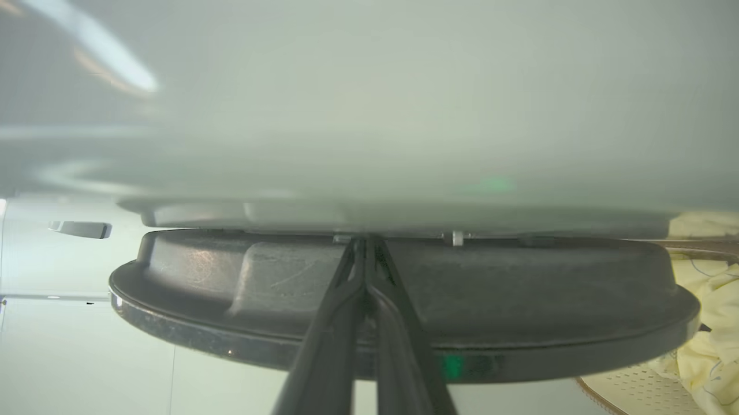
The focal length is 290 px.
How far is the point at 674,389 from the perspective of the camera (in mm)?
344
